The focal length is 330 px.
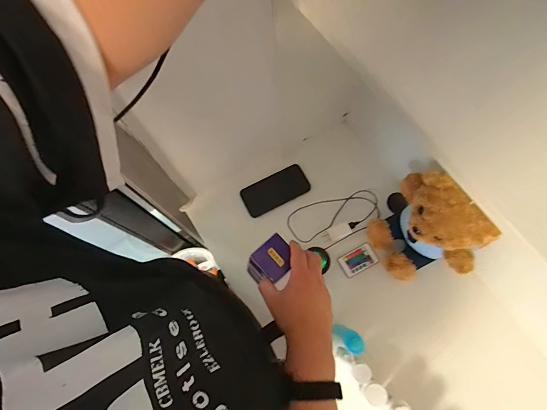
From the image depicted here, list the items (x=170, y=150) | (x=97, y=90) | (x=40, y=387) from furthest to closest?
1. (x=170, y=150)
2. (x=97, y=90)
3. (x=40, y=387)

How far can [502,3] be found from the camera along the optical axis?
0.427 meters

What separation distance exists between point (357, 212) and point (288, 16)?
45.2 cm

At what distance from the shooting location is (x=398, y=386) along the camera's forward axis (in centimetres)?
68.6

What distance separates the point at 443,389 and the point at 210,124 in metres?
0.718

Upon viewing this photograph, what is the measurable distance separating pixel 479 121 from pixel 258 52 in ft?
1.333

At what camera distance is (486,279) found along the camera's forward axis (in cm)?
67.2

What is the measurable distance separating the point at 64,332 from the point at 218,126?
1.669 feet

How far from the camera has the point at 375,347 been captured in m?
0.701

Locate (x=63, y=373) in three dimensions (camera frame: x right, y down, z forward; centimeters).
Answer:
(-12.4, 10.0, 19.6)

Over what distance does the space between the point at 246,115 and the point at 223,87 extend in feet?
0.342

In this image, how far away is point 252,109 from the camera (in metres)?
0.670

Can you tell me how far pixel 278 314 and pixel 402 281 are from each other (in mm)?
388

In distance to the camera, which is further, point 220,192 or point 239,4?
point 220,192

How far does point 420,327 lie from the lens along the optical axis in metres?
0.711

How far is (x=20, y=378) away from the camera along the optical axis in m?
0.175

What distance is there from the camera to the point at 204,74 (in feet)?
1.752

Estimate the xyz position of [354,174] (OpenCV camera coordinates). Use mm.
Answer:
(195, -74, 793)

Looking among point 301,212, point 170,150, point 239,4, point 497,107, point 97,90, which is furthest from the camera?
point 301,212

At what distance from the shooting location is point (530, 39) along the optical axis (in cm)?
45.0

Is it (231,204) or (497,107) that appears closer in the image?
(497,107)

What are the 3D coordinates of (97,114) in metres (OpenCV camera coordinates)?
(-0.144, -0.074, 0.272)

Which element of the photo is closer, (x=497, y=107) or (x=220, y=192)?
(x=497, y=107)
